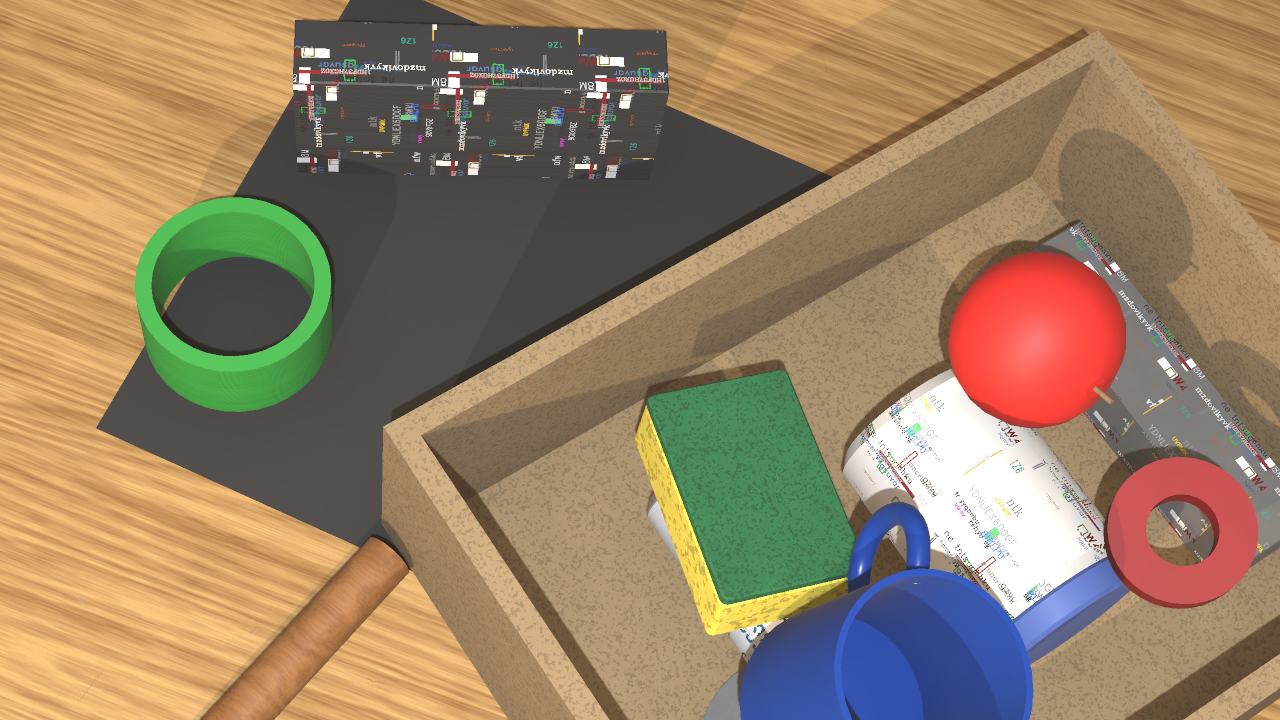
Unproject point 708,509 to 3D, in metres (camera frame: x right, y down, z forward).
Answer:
(0.030, 0.065, 1.021)

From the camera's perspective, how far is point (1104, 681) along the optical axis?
1.11 meters

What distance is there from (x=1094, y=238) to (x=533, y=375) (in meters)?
0.32

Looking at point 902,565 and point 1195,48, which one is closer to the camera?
point 902,565

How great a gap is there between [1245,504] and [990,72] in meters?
0.32

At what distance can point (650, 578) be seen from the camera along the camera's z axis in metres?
1.11

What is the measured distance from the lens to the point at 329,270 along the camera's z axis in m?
1.11

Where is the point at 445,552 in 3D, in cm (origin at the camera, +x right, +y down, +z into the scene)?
(-8.5, 8.4, 101.9)

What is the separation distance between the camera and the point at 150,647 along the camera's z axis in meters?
1.07

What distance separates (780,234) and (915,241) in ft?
0.52

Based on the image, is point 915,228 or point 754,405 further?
point 915,228

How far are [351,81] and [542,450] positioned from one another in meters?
0.20

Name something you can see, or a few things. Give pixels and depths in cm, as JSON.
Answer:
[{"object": "mug", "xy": [893, 645], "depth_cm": 103.0}, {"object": "sponge", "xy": [746, 499], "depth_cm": 102.7}]

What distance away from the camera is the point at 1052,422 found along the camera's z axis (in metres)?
1.04

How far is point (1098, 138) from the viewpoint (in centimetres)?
115.1

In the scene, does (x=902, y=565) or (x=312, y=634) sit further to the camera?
(x=902, y=565)

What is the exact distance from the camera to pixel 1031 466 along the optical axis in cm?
106.4

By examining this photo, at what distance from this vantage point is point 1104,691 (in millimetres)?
1112
